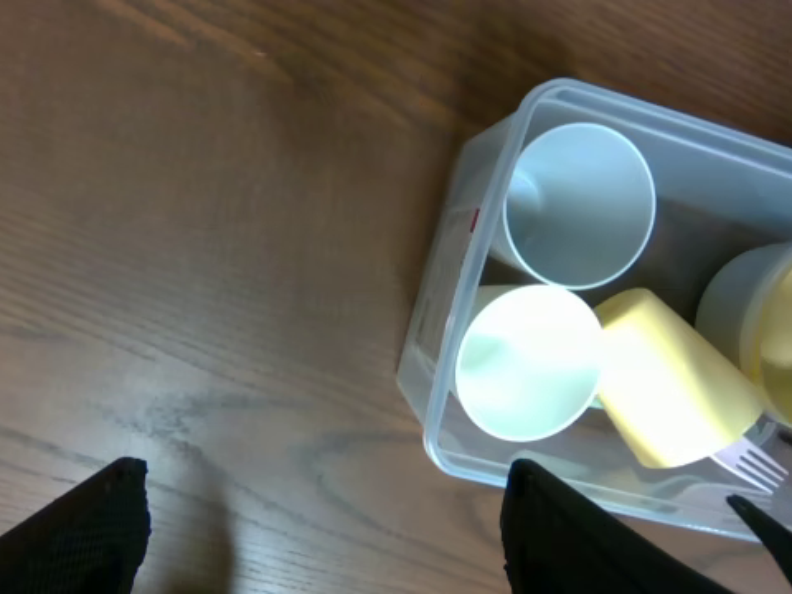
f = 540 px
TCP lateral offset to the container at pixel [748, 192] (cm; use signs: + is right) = 25
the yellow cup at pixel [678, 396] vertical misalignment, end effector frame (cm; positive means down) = 10
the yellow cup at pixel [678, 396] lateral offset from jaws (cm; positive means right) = 19
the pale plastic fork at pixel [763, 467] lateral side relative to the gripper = right
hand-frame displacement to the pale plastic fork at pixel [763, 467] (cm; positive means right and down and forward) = 29, 18, 19
